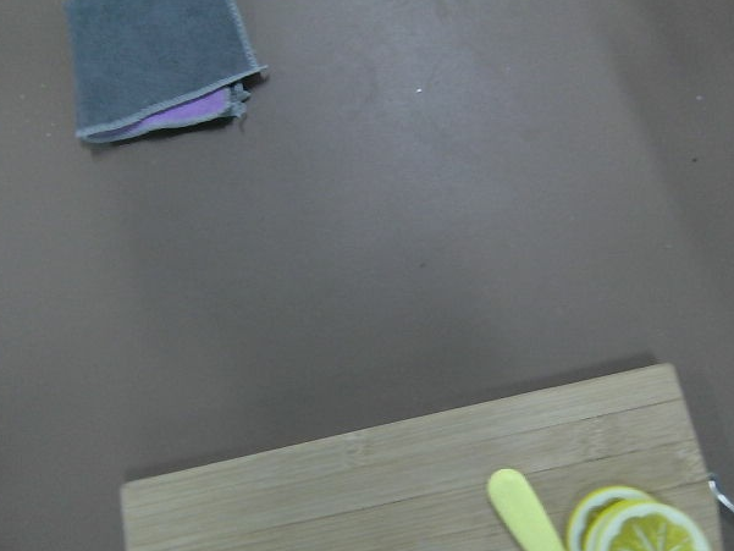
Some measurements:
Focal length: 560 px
- Let me know the depth of pixel (634, 508).
- 11.5 inches.
- What's the range from the camera to pixel (180, 402)?
- 14.2 inches.
- Give the 3D distance separating pixel (180, 402) and pixel (705, 335).
- 12.8 inches.
- What is the true 3D distance from pixel (297, 158) to pixel (596, 401)?
- 9.6 inches.
- Which object lies further away from the lens, pixel (297, 158) or pixel (197, 507)?
- Pixel (297, 158).
- Estimate the distance that separates pixel (634, 508) and pixel (197, 507).
- 9.5 inches.
- Estimate the distance between the camera and pixel (401, 392).
- 13.7 inches.
- From where this photo was taken, how far away is pixel (596, 401)?
- 12.6 inches.
